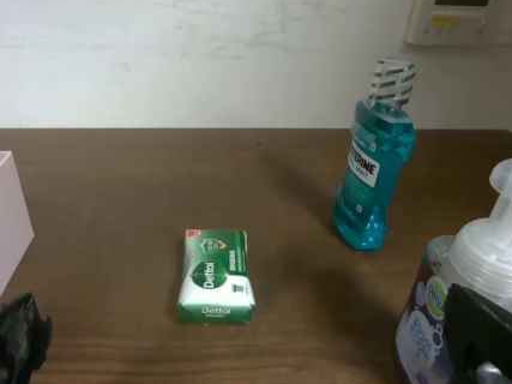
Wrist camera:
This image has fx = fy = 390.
Weighing the pump bottle at pixel <495, 261> against the green soap packet for camera distance, the nearer is the pump bottle.
From one end to the other, the green soap packet is roughly 8.1 cm.
The estimated depth of the teal mouthwash bottle at pixel <383, 129> from the camera is 32.8 cm.
From the image, the width of the green soap packet is estimated at 4.9 cm.
